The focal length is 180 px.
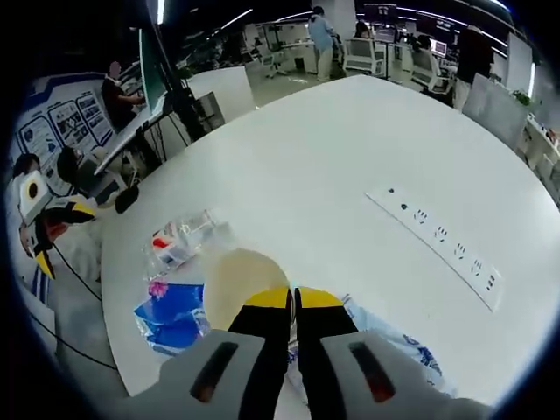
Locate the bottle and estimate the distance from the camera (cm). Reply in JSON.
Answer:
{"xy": [178, 237], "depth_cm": 20.7}

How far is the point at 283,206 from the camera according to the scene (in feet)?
0.89

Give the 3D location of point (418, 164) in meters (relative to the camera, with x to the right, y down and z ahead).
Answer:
(0.240, -0.075, 0.277)

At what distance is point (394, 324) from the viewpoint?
146 millimetres

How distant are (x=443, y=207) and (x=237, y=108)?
1.97m

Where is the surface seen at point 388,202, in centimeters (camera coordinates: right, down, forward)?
(14.5, -0.2, 24.2)

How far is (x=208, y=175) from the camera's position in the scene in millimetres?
357

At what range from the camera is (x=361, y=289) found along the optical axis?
0.593 ft

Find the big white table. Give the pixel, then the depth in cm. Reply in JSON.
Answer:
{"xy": [333, 157], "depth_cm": 32.1}

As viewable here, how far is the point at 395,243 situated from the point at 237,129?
1.489ft

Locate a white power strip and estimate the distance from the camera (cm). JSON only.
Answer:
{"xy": [437, 241], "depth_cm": 18.9}

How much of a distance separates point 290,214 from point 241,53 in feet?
17.65

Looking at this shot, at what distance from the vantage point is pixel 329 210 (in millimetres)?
254

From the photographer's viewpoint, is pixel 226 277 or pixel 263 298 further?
pixel 226 277

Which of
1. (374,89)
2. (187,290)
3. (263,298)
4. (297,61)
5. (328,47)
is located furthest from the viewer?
(297,61)

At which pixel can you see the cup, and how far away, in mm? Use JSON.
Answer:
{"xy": [241, 281], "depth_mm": 118}

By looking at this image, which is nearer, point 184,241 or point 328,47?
point 184,241

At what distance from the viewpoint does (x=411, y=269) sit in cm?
17.8

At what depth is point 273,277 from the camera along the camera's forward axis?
11.8 centimetres

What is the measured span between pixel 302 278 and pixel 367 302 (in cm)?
8.1

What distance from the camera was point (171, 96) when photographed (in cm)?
42.6
